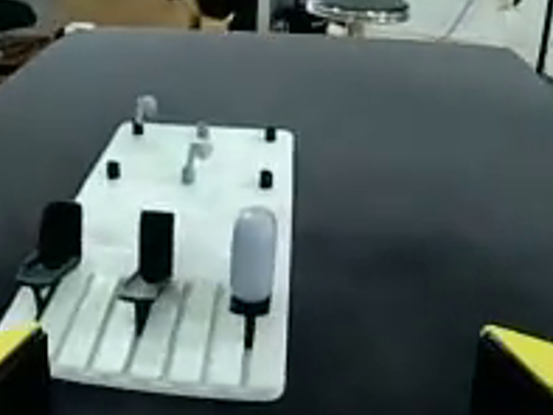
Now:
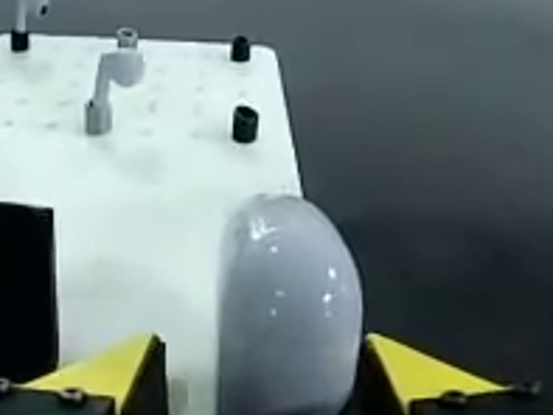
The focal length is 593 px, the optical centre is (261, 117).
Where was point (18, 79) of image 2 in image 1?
[139, 152]
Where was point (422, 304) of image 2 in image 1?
[342, 267]
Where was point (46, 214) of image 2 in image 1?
[170, 215]
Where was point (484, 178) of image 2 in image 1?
[402, 209]
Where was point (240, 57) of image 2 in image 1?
[270, 139]
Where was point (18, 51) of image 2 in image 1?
[137, 135]
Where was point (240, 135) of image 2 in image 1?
[263, 185]
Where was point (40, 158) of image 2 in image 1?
[157, 196]
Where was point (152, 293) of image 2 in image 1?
[214, 255]
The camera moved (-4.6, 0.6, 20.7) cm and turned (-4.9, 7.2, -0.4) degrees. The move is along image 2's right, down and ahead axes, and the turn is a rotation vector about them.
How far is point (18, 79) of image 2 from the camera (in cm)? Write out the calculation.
In image 1: (139, 152)
Lens distortion: too large to triangulate
Depth by eye ~ 27.3 cm
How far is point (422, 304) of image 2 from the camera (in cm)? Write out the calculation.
In image 1: (342, 267)
Lens distortion: too large to triangulate
Depth by eye ~ 17.5 cm
